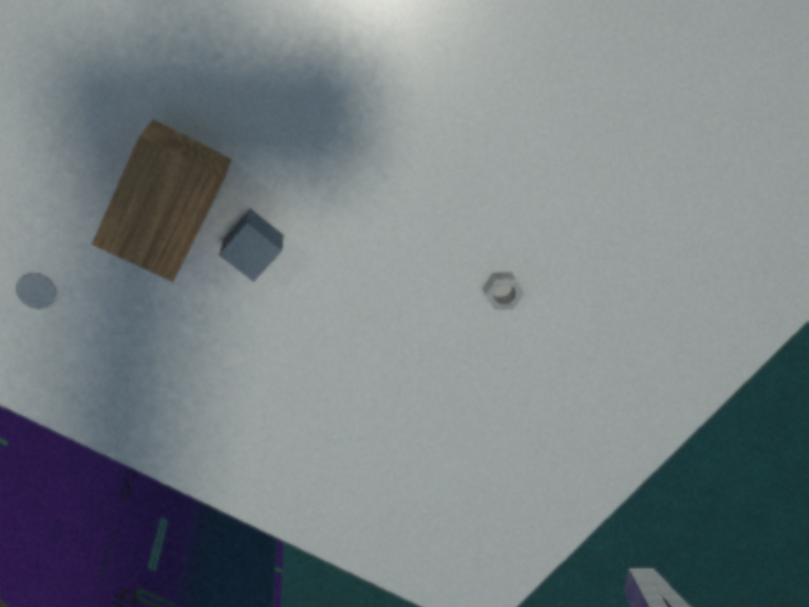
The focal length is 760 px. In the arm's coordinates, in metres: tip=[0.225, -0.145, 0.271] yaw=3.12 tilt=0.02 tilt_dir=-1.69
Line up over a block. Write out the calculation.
Block: pixel (252, 245)
Spot straight below the gripper: (311, 107)
Offset right in the image ≈ -0.032 m
Offset up in the image ≈ -0.068 m
Image right, in the arm's axes = (cos(yaw), sin(yaw)) = (cos(3.12), sin(3.12)) = (-1.000, 0.022)
Image up, in the arm's axes = (-sin(yaw), cos(yaw)) = (-0.022, -1.000)
Move = offset right · image right + offset up · image up = -0.032 · (-1.000, 0.022) + (-0.068) · (-0.022, -1.000) = (0.033, 0.067) m
Goal = tip + move = (0.225, -0.145) + (0.033, 0.067) = (0.258, -0.078) m
Distance to move = √(0.033² + 0.067²) = 0.075 m
Lined up to begin with (within 0.02 m)? 0.075 ≥ 0.02, so no
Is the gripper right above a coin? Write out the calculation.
Coin: pixel (35, 291)
Spot straight below the gripper: (311, 107)
Offset right in the image ≈ -0.160 m
Offset up in the image ≈ -0.105 m
Image right, in the arm's axes = (cos(yaw), sin(yaw)) = (cos(3.12), sin(3.12)) = (-1.000, 0.022)
Image up, in the arm's axes = (-sin(yaw), cos(yaw)) = (-0.022, -1.000)
Move = offset right · image right + offset up · image up = -0.160 · (-1.000, 0.022) + (-0.105) · (-0.022, -1.000) = (0.162, 0.101) m
Goal = tip + move = (0.225, -0.145) + (0.162, 0.101) = (0.387, -0.044) m
Distance to move = √(0.162² + 0.101²) = 0.191 m
Lined up (within 0.02 m)? 0.191 ≥ 0.02, so no
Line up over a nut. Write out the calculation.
Nut: pixel (507, 300)
Spot straight below the gripper: (311, 107)
Offset right in the image ≈ 0.114 m
Offset up in the image ≈ -0.110 m
Image right, in the arm's axes = (cos(yaw), sin(yaw)) = (cos(3.12), sin(3.12)) = (-1.000, 0.022)
Image up, in the arm's axes = (-sin(yaw), cos(yaw)) = (-0.022, -1.000)
Move = offset right · image right + offset up · image up = 0.114 · (-1.000, 0.022) + (-0.110) · (-0.022, -1.000) = (-0.112, 0.113) m
Goal = tip + move = (0.225, -0.145) + (-0.112, 0.113) = (0.113, -0.032) m
Distance to move = √((-0.112)² + 0.113²) = 0.159 m
Lined up to begin with (within 0.02 m)? 0.159 ≥ 0.02, so no
